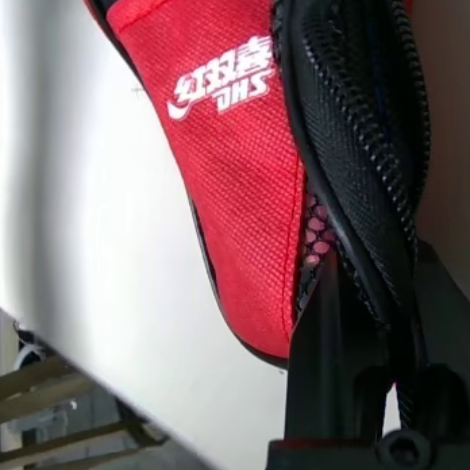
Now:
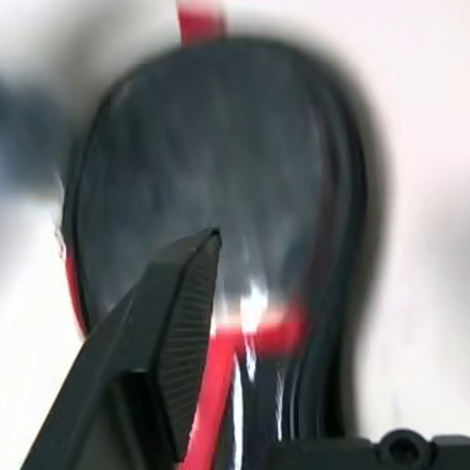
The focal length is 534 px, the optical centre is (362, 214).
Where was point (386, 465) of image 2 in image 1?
on the gripper
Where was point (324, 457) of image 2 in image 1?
on the gripper
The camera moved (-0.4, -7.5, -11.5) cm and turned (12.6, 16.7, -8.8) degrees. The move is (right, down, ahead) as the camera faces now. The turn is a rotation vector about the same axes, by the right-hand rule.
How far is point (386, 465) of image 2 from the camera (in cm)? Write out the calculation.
In image 1: it moves with the camera, so can't triangulate
Depth ≈ 6.3 cm
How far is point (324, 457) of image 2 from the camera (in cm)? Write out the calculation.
In image 1: it moves with the camera, so can't triangulate
Depth ≈ 6.4 cm
